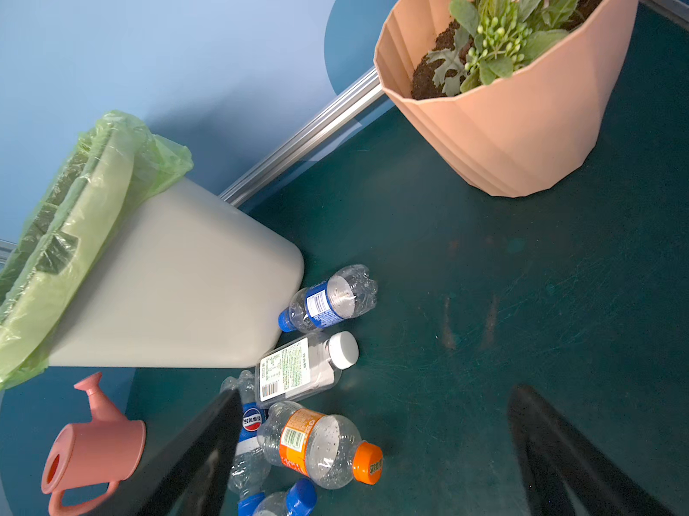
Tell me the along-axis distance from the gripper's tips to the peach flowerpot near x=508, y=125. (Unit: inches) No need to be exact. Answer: 7
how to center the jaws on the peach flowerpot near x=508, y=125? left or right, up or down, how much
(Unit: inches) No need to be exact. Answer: 4 to the right, 2 up
